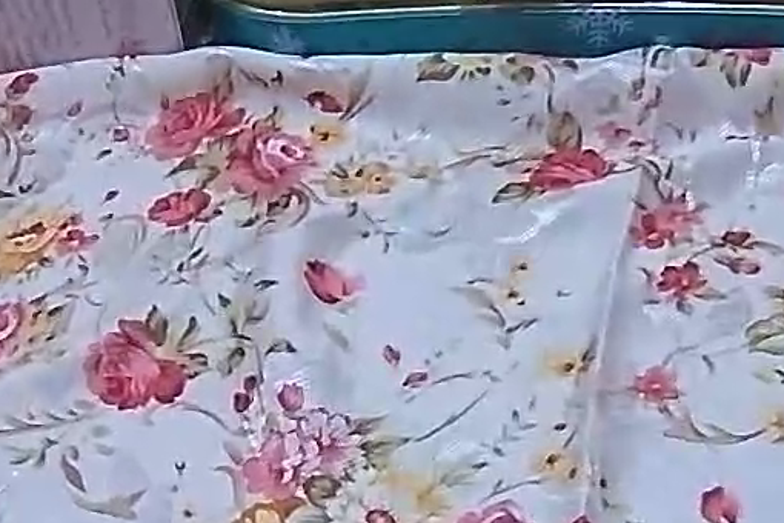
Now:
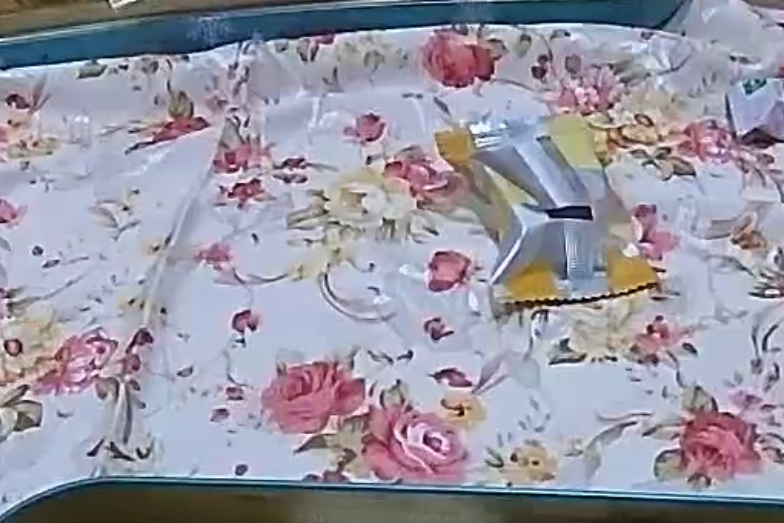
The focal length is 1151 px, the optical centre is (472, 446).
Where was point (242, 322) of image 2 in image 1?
[714, 508]
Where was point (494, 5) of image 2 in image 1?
out of view
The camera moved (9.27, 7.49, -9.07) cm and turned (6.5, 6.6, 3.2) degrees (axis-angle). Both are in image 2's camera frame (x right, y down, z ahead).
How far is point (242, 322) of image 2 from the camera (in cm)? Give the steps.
Match in image 1: (714, 508)
Lens distortion: small
Corrected for the turn = (714, 508) rotated by (-6.5, -6.6, -3.2) degrees = (587, 628)
Disparity in x = 587 − 242 = 345 px
Pixels from centre = 587 − 472 = 115 px
Depth = (focal length × move right − pixels from centre × move ahead) / disparity = (1151 × 9.27 − 115 × (-9.07)) / 345 = (10669.77 − (-1043.05)) / 345 = 11712.82 / 345 = 34.0 cm
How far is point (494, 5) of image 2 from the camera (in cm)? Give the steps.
Match in image 1: out of view, so can't triangulate
Depth ≈ 41.1 cm
